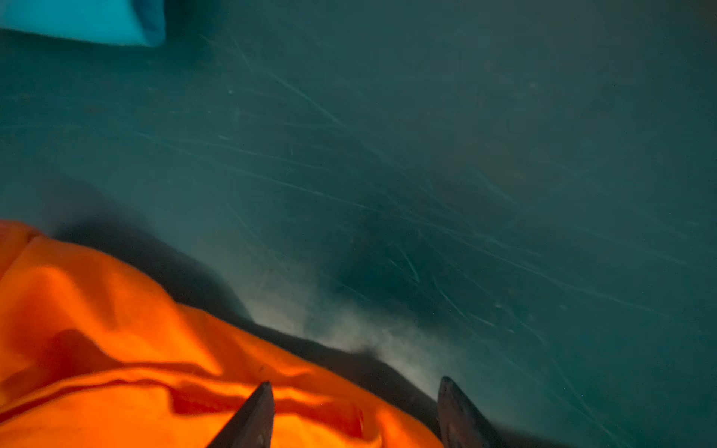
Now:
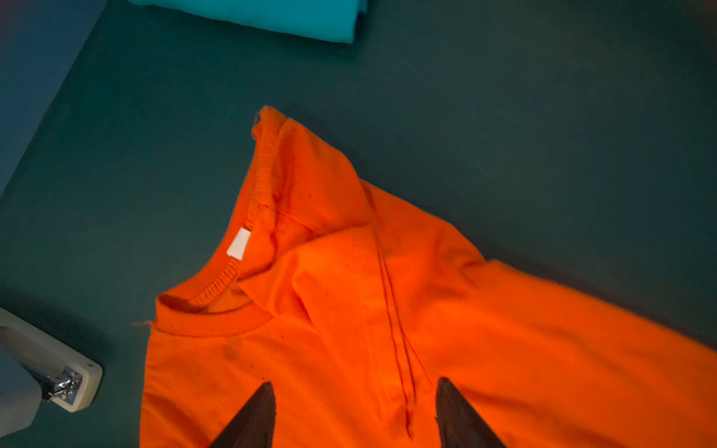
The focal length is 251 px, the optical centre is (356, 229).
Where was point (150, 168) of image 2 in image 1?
out of view
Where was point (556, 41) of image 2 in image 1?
[605, 49]
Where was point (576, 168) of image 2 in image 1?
[622, 316]
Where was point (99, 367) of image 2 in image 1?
out of view
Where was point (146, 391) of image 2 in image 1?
out of view
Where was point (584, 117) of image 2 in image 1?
[647, 218]
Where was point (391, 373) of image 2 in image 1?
out of view
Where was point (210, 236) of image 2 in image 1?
out of view
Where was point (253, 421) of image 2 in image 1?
on the gripper
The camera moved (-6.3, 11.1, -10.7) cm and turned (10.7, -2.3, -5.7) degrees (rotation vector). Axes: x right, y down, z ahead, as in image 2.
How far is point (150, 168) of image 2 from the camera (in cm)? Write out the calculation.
Match in image 1: out of view, so can't triangulate
Depth by eye ≈ 24.5 cm
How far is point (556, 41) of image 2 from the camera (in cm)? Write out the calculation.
Match in image 1: (605, 49)
Lens distortion: small, but non-square pixels can throw off triangulation
Depth by eye ≈ 20.9 cm
